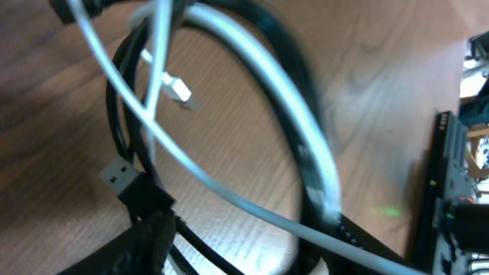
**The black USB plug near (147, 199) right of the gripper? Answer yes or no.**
no

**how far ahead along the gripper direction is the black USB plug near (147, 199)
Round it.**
0.01 m

